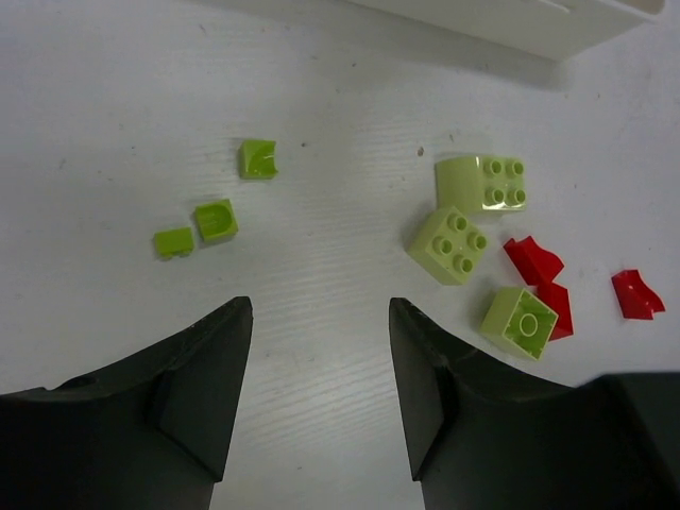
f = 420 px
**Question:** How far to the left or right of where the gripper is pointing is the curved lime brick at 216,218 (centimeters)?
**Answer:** Should be 5.2 centimeters left.

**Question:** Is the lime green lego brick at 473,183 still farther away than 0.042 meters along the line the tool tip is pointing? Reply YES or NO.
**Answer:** YES.

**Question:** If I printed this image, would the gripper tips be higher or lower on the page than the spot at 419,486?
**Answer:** The gripper tips are higher in the image.

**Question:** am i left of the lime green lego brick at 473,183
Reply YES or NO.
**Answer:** YES.

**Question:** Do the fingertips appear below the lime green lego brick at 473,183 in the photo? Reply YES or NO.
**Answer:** YES.

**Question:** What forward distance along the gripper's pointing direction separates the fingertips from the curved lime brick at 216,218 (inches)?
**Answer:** It's 2.2 inches.

